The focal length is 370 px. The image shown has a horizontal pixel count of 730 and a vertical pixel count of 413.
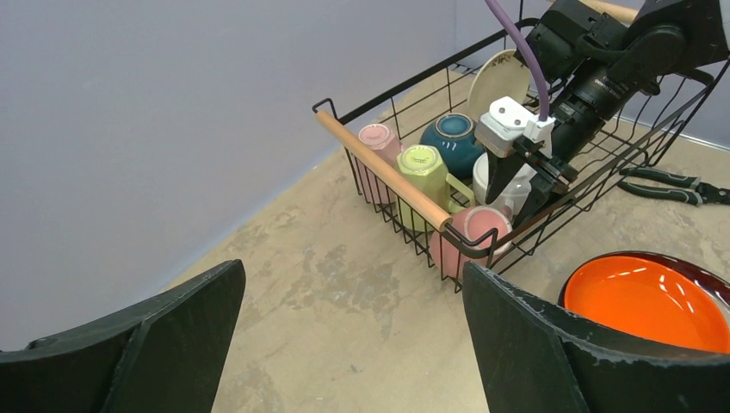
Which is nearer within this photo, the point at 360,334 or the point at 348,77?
the point at 360,334

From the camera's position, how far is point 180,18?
18.75 inches

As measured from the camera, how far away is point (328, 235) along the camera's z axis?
61.5 cm

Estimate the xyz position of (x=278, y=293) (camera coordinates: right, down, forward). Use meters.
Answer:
(-0.137, 0.129, 0.560)

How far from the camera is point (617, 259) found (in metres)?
0.45

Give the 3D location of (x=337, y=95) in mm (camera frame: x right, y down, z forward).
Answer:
(-63, -217, 713)

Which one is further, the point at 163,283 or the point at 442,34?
the point at 442,34

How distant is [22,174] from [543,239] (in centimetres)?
67.2

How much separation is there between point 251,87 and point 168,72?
12.4 centimetres

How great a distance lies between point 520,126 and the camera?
333 millimetres

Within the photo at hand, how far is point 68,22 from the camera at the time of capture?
40.4 cm

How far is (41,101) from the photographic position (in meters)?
0.42

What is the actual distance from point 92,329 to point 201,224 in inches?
22.98

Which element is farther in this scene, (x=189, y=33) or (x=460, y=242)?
(x=189, y=33)

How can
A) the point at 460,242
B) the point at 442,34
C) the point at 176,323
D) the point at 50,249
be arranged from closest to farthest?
1. the point at 176,323
2. the point at 460,242
3. the point at 50,249
4. the point at 442,34

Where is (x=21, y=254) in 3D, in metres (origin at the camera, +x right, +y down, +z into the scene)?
(-0.439, 0.058, 0.463)

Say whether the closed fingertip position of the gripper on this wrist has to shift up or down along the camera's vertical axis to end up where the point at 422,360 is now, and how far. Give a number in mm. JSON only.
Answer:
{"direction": "down", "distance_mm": 165}

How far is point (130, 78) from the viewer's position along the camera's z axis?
0.47 metres

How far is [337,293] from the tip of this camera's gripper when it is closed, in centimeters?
40.9

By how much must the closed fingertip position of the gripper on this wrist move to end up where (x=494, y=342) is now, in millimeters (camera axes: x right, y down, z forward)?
(44, 15, -40)

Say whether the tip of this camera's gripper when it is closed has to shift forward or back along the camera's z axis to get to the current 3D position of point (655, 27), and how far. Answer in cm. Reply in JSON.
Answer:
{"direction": "forward", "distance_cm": 15.4}

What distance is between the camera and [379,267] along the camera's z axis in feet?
1.83

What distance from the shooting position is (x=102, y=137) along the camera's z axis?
472mm

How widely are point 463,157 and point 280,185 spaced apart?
1.113 feet

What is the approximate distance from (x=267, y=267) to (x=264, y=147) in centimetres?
20.8

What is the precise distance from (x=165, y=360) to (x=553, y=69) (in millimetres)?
411

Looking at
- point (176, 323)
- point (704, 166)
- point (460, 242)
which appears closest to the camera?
point (176, 323)
